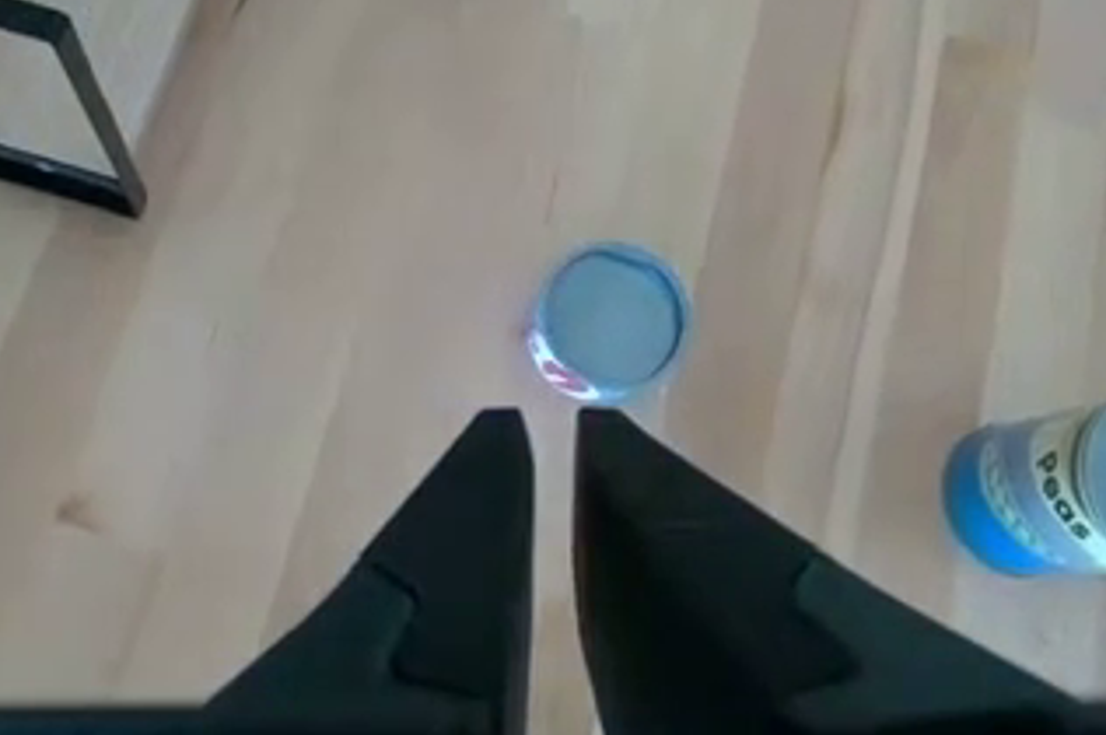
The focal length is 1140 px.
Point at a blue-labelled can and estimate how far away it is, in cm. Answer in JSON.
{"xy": [1100, 491], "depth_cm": 41.8}
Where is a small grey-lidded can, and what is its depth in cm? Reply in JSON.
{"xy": [610, 316], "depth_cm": 48.8}
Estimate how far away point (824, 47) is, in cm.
56.2
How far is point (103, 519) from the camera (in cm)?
46.9
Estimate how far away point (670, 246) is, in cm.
52.7
